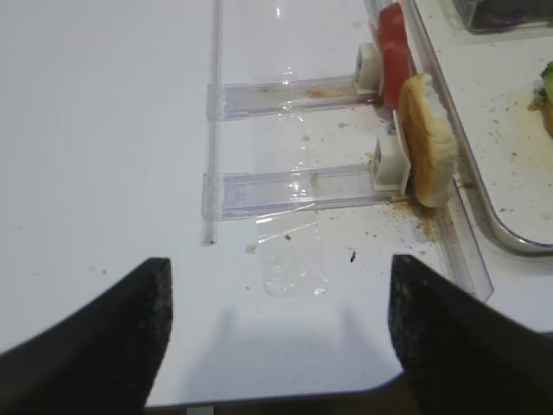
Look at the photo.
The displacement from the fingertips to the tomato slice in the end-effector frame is 91 mm to the right, 61 mm up and 246 mm forward.
